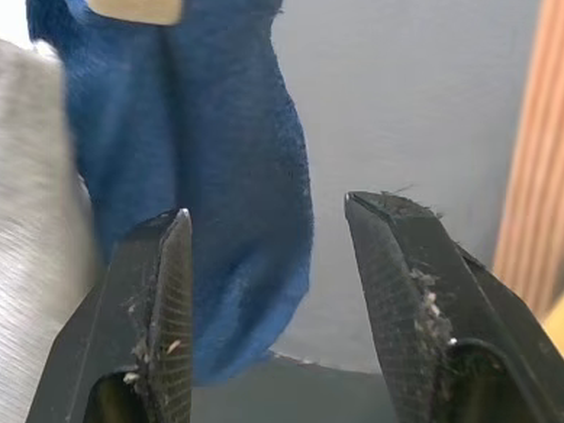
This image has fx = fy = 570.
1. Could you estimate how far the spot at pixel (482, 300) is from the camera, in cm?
7.3
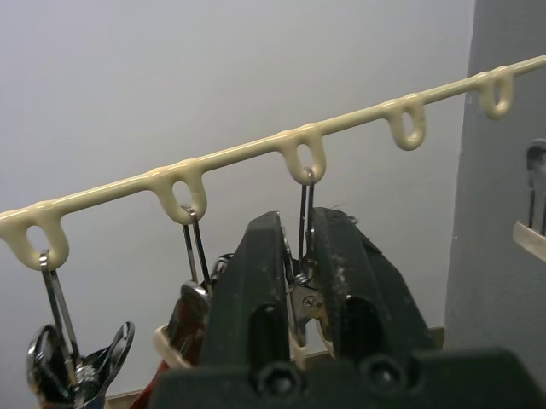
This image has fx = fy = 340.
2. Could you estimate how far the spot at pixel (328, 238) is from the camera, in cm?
8.1
